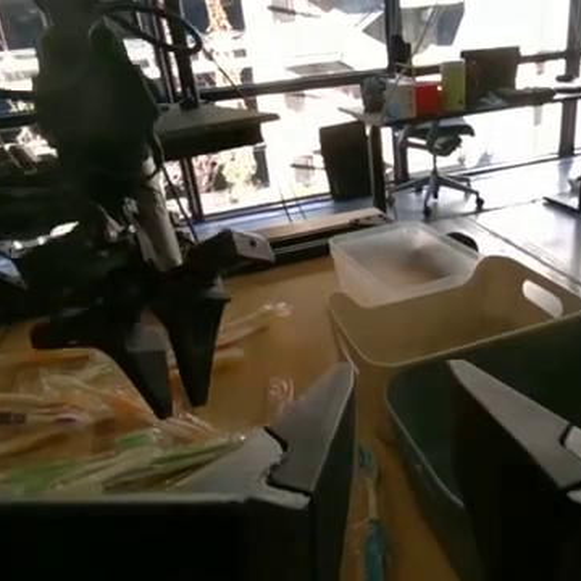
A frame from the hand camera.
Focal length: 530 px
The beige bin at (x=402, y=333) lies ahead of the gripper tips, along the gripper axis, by 0.377 metres.
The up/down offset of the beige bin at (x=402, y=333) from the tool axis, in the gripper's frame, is 0.167 metres down.
